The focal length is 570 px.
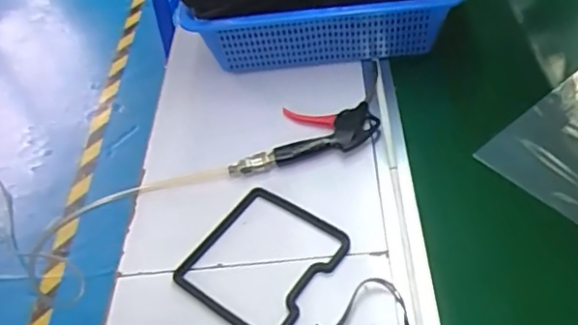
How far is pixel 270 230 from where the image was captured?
0.65m

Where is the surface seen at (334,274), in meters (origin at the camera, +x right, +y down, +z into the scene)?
(0.049, 0.117, 0.608)

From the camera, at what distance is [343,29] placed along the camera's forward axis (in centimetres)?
76.3

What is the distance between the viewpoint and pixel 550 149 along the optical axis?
2.256ft

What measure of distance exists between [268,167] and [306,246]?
12.2 centimetres

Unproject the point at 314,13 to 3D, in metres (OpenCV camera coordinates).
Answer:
(0.033, -0.190, 0.718)

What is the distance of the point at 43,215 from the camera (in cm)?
165.0

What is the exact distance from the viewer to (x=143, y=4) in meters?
1.96

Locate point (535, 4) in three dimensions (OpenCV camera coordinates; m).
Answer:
(0.645, -0.412, 1.445)

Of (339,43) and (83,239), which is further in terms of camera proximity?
(83,239)

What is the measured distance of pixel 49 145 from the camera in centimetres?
175.8

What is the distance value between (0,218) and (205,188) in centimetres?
111.5

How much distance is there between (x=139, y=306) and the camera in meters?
0.62

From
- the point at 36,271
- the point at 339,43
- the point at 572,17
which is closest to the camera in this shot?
the point at 339,43

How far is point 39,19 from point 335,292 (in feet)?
6.30

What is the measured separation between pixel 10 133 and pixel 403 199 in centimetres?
148.3

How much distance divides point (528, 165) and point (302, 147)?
0.909 ft

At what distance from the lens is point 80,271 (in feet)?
4.93

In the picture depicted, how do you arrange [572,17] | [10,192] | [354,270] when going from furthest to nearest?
1. [10,192]
2. [572,17]
3. [354,270]

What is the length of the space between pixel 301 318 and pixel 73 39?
71.91 inches

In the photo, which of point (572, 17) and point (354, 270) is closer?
point (354, 270)

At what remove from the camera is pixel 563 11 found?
1.35m

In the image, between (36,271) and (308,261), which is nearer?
(308,261)
